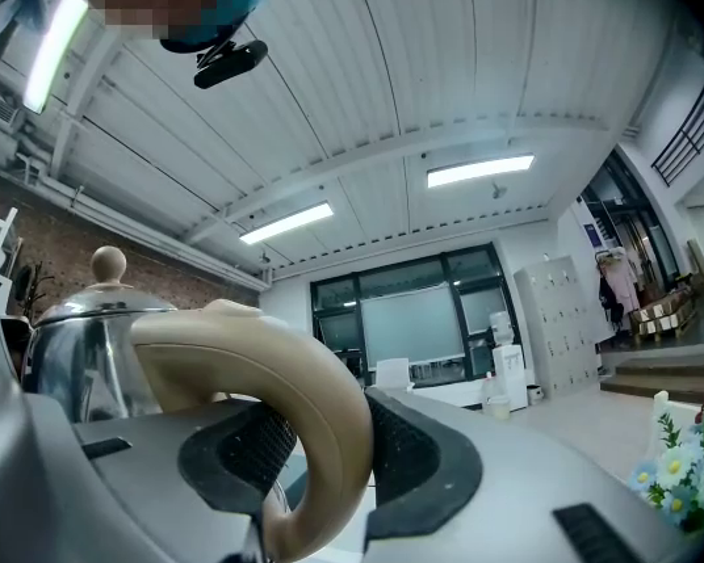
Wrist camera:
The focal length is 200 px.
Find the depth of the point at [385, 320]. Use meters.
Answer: The camera sees the point at [385, 320] at a depth of 3.38 m.
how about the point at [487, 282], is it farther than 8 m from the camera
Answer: No
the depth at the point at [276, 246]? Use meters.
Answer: Measured from the camera, the point at [276, 246] is 3.12 m away.
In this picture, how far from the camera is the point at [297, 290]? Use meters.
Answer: In camera coordinates, the point at [297, 290] has a depth of 3.76 m.
